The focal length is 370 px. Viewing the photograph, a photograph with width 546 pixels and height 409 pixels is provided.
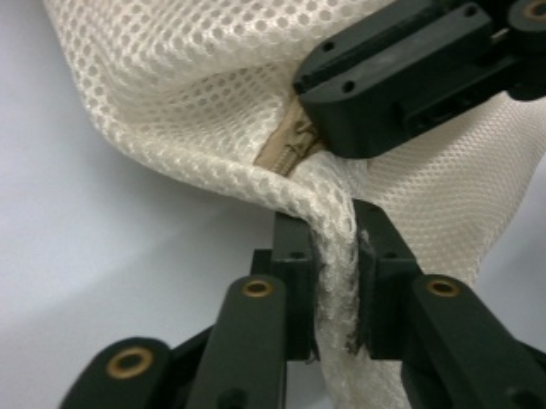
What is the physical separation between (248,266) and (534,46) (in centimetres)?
10.1

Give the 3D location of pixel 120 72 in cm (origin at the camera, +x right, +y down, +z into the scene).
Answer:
(-3.7, -3.2, 9.1)

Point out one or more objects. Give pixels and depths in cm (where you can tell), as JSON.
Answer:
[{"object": "zipper", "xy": [289, 152], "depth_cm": 8.7}, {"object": "limp mesh bag", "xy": [193, 94]}]

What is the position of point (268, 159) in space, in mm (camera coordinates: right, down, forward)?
(-1, -10, 86)

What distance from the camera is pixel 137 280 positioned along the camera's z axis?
0.119m

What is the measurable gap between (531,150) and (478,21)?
153 millimetres

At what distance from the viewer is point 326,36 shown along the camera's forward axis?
0.269 ft

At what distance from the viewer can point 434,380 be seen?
5.7cm

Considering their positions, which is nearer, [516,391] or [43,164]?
[516,391]

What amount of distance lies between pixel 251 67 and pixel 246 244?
6.8cm

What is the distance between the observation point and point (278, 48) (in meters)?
0.083

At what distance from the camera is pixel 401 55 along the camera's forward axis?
7.1cm

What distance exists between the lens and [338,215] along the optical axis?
0.082m

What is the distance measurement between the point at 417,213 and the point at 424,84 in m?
0.075

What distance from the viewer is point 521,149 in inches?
7.00

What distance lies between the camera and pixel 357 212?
0.089 m

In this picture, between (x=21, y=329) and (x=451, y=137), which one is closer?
(x=21, y=329)
